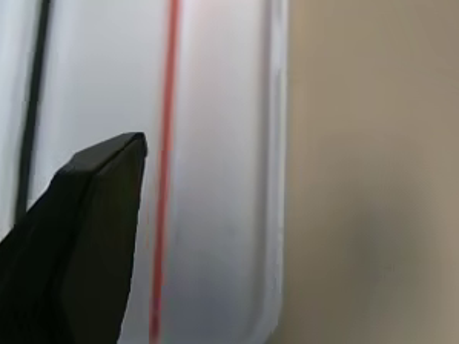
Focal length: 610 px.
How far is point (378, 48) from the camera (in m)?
0.217
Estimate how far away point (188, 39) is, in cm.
21.4
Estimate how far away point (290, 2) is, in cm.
22.1
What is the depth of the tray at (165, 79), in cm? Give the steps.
Real size: about 8.4 cm
Edge pixels: (42, 77), (286, 82)
Apparent size = sqrt((286 - 42)^2 + (82 - 77)^2) = 244 px
Distance from the camera = focal length * real size / apparent size = 610 * 8.4 / 244 = 21.0 cm
